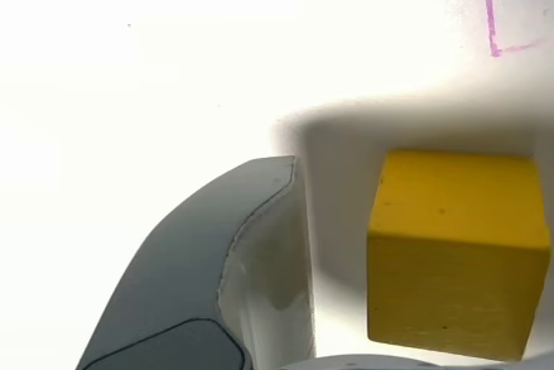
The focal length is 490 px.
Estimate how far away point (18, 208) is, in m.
0.21
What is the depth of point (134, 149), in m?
0.17
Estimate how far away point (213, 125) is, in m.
0.16
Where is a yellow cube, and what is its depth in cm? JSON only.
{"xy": [459, 249], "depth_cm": 11.2}
